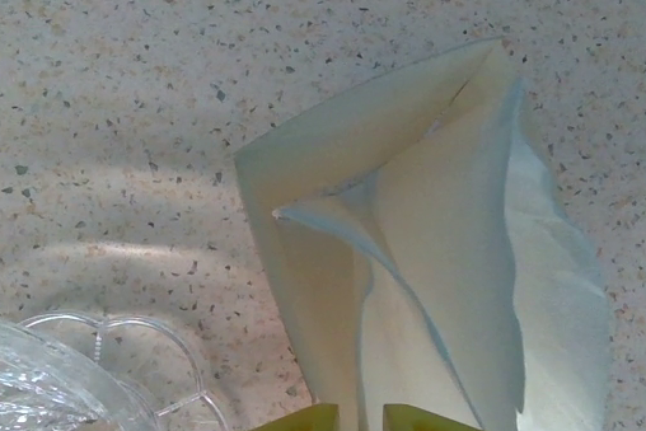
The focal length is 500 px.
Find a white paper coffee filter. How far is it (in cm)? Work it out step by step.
Location: (454, 265)
Opposite edges: (293, 348), (575, 228)
Size in the image = sqrt((575 - 293)^2 + (348 - 228)^2) = 306 px
Real size ≈ 11.9 cm
Depth = focal length * real size / size in the image = 500 * 11.9 / 306 = 19.4 cm
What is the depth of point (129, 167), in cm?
18.6
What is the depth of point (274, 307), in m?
0.188
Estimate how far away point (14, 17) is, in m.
0.185
